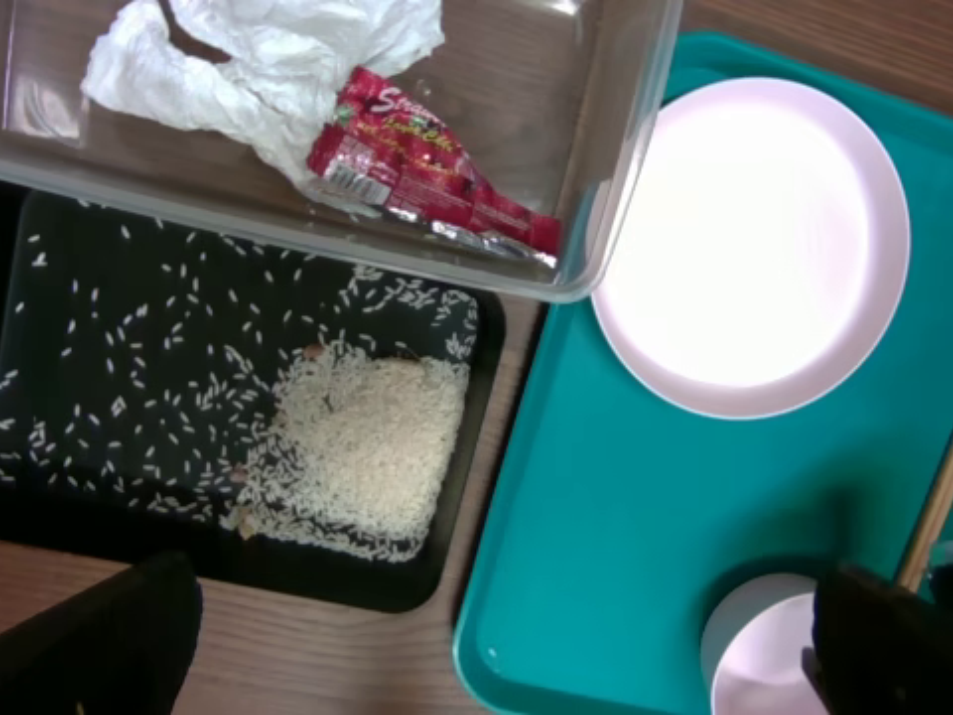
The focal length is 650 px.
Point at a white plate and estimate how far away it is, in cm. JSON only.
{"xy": [753, 251], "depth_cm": 37.2}
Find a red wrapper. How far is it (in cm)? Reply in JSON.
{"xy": [429, 169], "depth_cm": 32.7}
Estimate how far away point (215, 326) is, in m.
0.349
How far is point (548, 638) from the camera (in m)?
0.401
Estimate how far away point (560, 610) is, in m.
0.399
